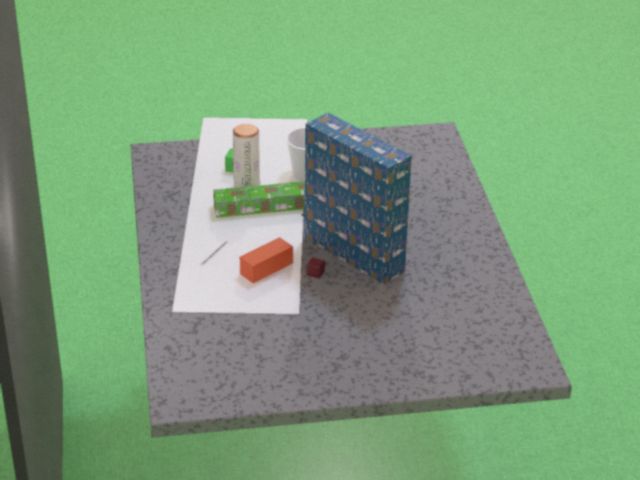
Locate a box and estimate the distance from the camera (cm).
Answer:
[357, 197], 249.1 cm

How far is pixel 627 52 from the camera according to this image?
4680 mm

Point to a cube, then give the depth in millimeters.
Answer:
[315,267], 2541 millimeters

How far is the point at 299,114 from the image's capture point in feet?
14.172

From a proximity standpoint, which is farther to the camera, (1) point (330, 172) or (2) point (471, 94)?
(2) point (471, 94)

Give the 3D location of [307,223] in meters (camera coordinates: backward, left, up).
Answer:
(-2.634, 0.024, 0.031)

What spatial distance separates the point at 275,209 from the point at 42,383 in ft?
1.842

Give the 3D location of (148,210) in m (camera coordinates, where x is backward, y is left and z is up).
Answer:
(-2.730, 0.337, 0.058)

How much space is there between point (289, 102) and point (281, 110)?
5.6cm

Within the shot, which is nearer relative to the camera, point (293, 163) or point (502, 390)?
point (502, 390)

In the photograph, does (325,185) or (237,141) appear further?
(237,141)

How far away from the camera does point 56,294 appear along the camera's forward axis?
3.562m

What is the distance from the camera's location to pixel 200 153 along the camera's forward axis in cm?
290.3

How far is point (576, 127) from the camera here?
427.4cm

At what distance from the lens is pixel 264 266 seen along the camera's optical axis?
253.9cm

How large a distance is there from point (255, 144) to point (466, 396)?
0.719m

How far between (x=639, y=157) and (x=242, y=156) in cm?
178.7

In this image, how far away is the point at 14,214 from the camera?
7.743ft

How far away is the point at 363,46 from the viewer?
4695mm
